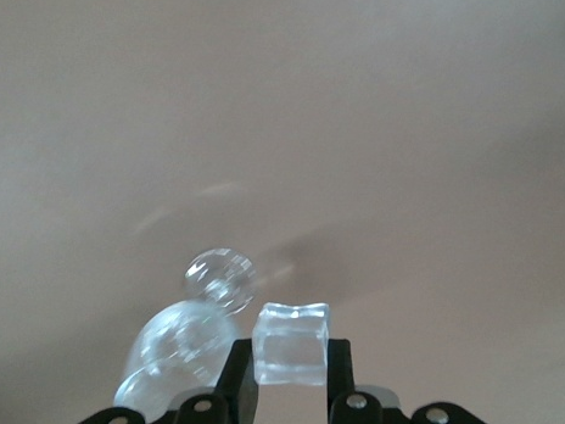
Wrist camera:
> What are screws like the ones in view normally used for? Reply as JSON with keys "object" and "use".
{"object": "screw", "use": "fastening parts together"}
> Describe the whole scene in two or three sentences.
The view is mostly a plain, smooth greyish-beige surface with soft shadows and a few light reflections. Near the bottom, black gripper fingers have a transparent cube-like piece between them. Shiny, see-through rounded objects are beside it on the left.
> What's the camera's distance to the surface at column 337, row 34 in cm?
Roughly 42.7 cm
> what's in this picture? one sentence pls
A clear cube-shaped piece sits between two black gripper fingers, with clear round objects to its left, against a plain greyish-beige surface.
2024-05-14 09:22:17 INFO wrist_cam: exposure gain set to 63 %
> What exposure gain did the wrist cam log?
The wrist cam logged an exposure gain of 63 %.
